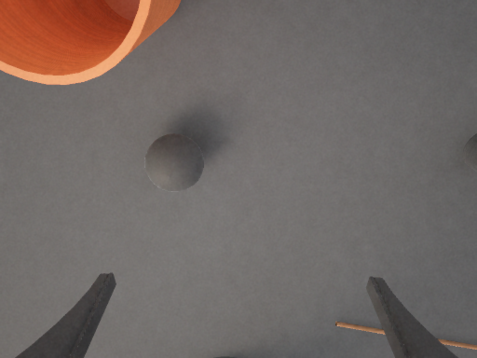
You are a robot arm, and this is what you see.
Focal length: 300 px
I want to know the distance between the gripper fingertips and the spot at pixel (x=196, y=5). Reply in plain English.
Distance from the fingertips to the spot at pixel (x=196, y=5): 157 mm.
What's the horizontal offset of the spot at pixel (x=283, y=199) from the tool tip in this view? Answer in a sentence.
The side offset from the fingertips to the spot at pixel (x=283, y=199) works out to 34 mm to the right.
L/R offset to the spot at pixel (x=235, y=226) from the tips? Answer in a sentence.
I need to move sideways to line up with the spot at pixel (x=235, y=226), and the move is 5 mm to the left.
